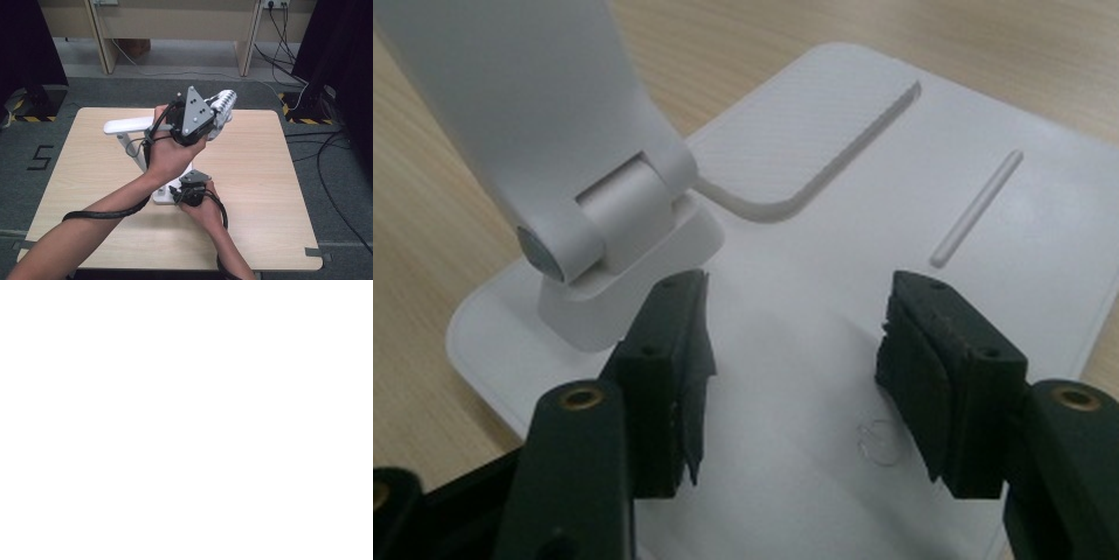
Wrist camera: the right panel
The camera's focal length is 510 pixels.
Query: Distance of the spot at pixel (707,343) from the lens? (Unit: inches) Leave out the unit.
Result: 4.1
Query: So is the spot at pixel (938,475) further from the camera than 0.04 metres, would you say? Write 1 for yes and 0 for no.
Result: 1
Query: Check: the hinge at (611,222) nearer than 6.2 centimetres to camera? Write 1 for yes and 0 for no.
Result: 0
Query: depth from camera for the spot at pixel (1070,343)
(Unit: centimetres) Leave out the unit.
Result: 11.3
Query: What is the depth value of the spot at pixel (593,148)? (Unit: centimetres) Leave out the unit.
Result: 9.9
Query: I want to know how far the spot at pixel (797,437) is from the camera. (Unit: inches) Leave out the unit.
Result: 4.0
